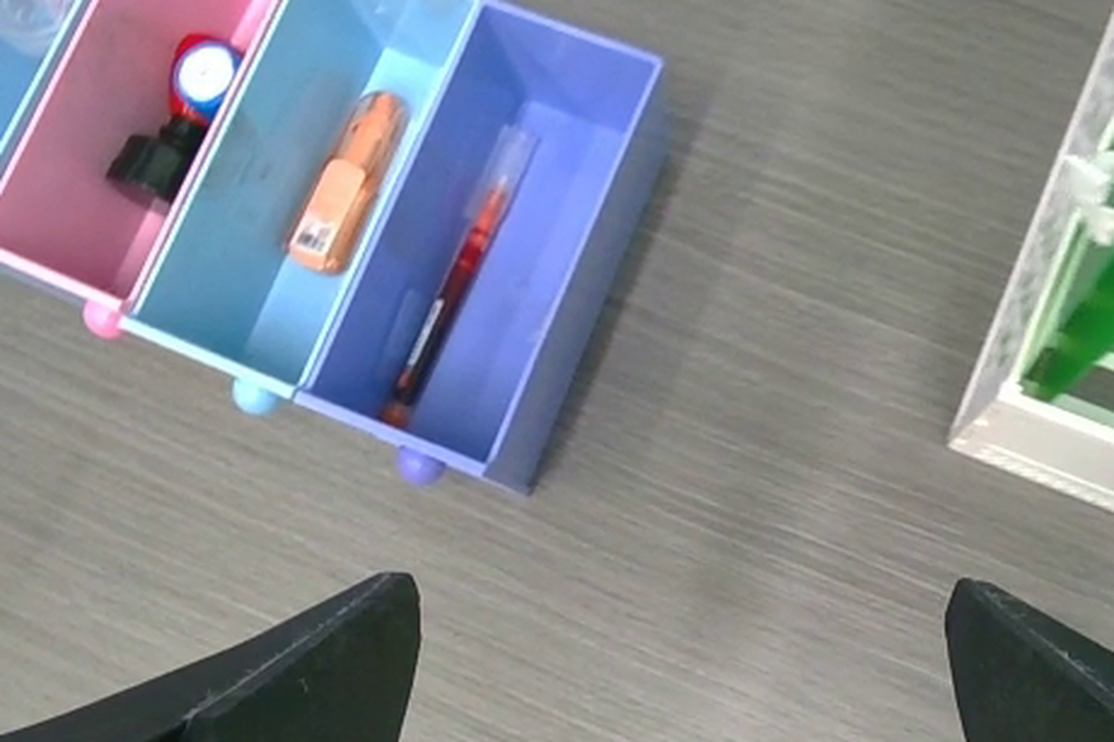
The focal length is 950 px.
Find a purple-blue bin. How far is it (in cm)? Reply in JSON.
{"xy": [581, 90], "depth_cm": 38.8}
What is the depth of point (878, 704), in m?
0.38
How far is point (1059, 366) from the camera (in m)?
0.29
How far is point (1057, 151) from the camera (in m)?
0.40
